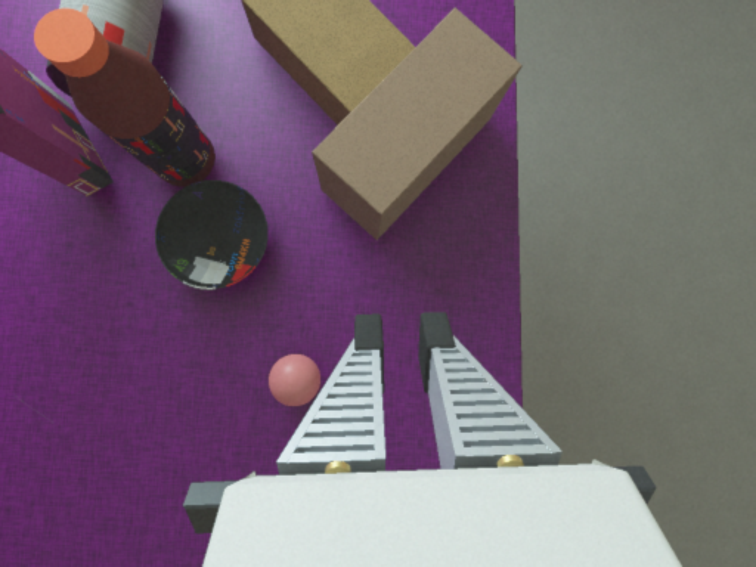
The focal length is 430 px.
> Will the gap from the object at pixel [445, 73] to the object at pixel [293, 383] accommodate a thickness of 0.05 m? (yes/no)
Yes.
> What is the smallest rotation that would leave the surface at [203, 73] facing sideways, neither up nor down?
Roughly 90 deg.
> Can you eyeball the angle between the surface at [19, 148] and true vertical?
Roughly 0 deg.
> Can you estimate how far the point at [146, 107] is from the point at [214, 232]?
Roughly 0.12 m.
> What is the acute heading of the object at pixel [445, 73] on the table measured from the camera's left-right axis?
Roughly 48 deg.
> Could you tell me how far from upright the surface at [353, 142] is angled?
Roughly 90 deg.
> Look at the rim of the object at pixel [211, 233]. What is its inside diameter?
Roughly 0.09 m.
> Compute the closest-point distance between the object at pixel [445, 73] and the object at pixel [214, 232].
Roughly 0.05 m.
